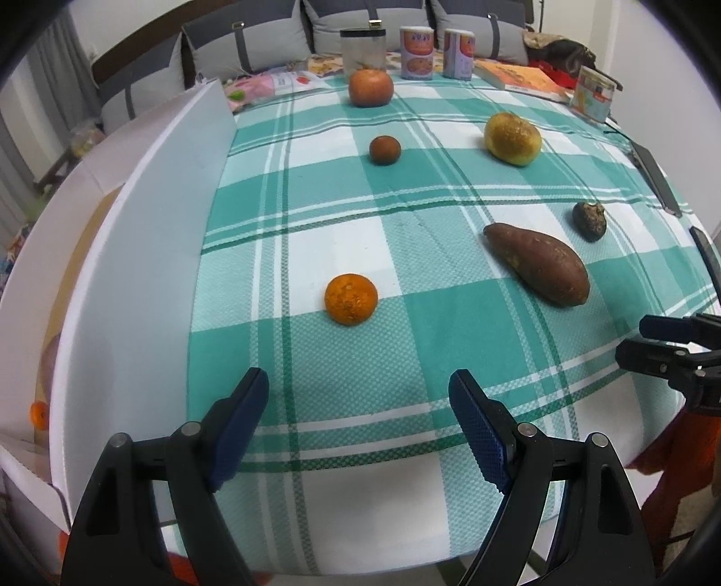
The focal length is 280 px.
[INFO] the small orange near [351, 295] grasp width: 3 cm.
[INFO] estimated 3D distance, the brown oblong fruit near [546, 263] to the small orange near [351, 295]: 13 cm.
